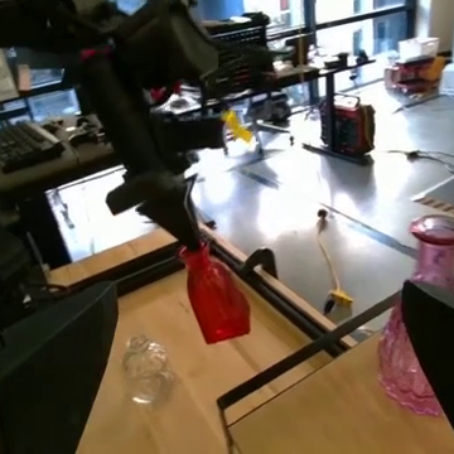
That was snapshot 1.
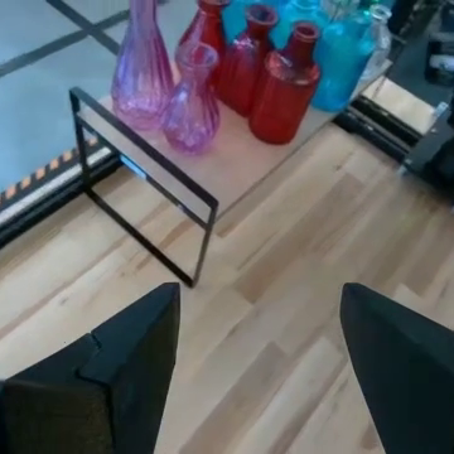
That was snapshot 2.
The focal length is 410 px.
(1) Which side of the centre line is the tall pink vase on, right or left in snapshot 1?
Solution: Right.
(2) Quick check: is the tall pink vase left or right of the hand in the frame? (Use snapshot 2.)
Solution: Left.
